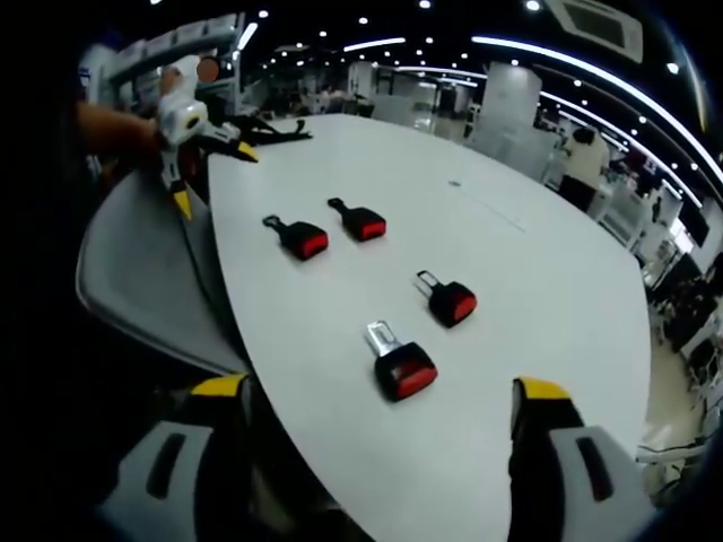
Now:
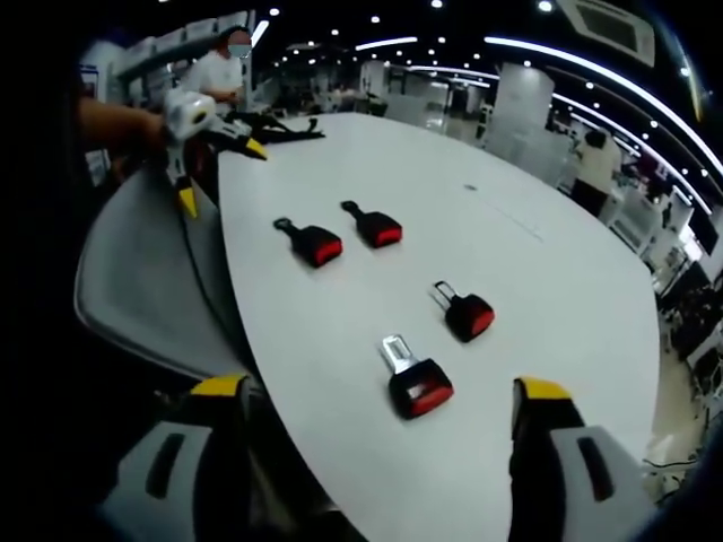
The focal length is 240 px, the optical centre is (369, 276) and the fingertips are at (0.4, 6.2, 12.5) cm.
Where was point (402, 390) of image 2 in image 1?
[387, 371]
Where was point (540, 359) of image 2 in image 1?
[525, 345]
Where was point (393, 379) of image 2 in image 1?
[378, 362]
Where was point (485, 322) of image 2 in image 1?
[467, 308]
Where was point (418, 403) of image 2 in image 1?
[403, 384]
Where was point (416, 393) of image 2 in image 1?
[399, 373]
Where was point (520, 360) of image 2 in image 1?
[504, 347]
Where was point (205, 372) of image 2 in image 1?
[198, 359]
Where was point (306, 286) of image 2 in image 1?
[294, 278]
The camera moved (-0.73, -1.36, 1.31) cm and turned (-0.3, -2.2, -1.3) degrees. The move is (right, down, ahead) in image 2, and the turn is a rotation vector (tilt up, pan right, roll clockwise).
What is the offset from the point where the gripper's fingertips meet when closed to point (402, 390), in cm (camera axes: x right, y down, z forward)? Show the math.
Same point in image 1: (387, 371)
Lens distortion: too large to triangulate
Estimated depth ≈ 19.5 cm
Right of the camera ≈ 3.0 cm
Down from the camera ≈ 10.1 cm
From the fingertips = (right, down, depth) - fingertips = (3.0, 10.1, 19.5) - (0.4, 6.2, 12.5) = (2.6, 3.9, 7.0) cm
Would the fingertips close on that exact spot? no
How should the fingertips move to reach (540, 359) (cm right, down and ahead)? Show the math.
Same point in image 1: (525, 345)
Lens distortion: too large to triangulate
Estimated depth ≈ 24.3 cm
Right of the camera ≈ 22.5 cm
Down from the camera ≈ 10.9 cm
From the fingertips = (right, down, depth) - fingertips = (22.5, 10.9, 24.3) - (0.4, 6.2, 12.5) = (22.1, 4.7, 11.8) cm
Would the fingertips close on that exact spot? no
